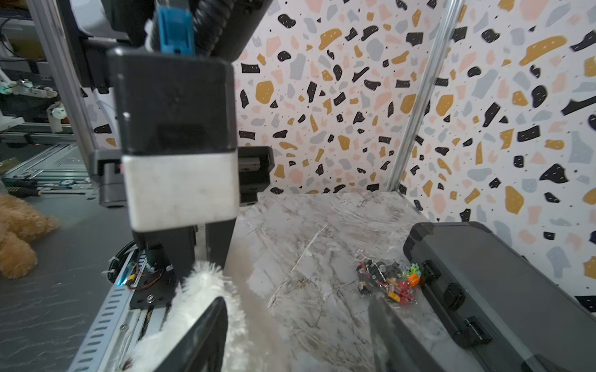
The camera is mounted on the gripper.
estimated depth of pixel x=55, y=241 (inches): 20.1
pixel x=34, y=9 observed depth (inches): 18.7
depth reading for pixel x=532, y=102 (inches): 19.8
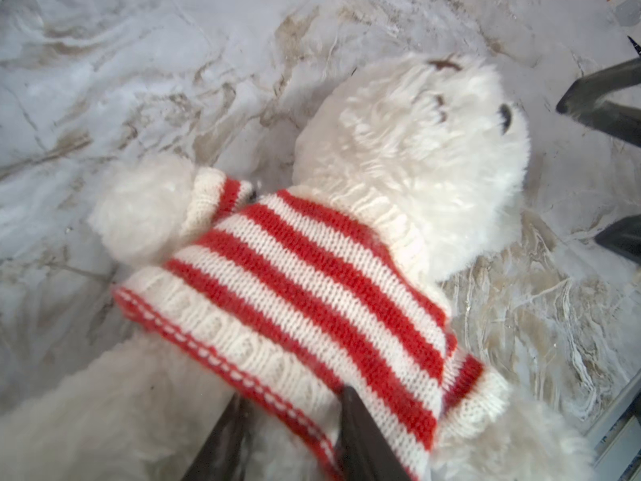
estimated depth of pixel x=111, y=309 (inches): 5.4
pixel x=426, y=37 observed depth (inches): 11.2
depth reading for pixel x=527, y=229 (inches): 10.7
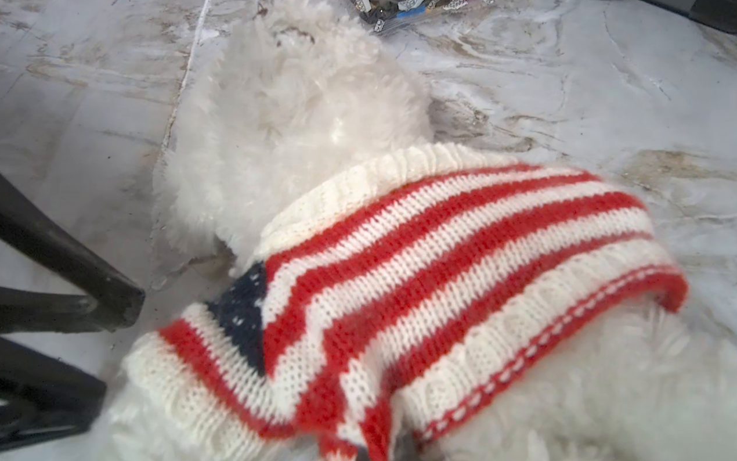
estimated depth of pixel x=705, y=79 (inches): 9.8
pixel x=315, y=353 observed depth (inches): 3.7
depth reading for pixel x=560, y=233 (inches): 4.3
